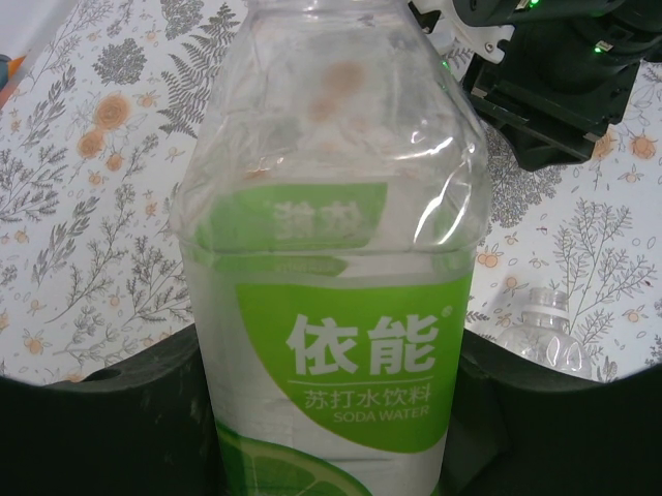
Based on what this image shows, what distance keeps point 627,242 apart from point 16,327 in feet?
1.894

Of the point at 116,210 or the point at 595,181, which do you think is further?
the point at 116,210

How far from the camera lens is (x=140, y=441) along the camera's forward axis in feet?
0.199

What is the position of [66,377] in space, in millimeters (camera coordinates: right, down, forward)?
(-252, 125, 389)

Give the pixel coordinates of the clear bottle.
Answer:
(548, 331)

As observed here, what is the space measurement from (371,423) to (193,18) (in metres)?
0.490

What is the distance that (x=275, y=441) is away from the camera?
7.7cm

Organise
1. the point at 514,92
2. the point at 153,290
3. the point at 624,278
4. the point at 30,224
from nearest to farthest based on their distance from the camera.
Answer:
the point at 514,92, the point at 624,278, the point at 153,290, the point at 30,224

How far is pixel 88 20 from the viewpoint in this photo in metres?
0.463

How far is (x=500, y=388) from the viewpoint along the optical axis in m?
0.064

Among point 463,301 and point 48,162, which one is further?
point 48,162

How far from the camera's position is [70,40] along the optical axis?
1.513 ft

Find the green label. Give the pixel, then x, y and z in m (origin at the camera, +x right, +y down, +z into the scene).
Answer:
[331, 310], at (0.001, 0.010, 0.065)

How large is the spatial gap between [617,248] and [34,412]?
401mm

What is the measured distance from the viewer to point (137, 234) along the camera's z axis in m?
0.404

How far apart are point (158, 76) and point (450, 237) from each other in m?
0.459

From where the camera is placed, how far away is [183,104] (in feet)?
1.388

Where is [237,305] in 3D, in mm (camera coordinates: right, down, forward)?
(-15, 9, 68)

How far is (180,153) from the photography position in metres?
0.413
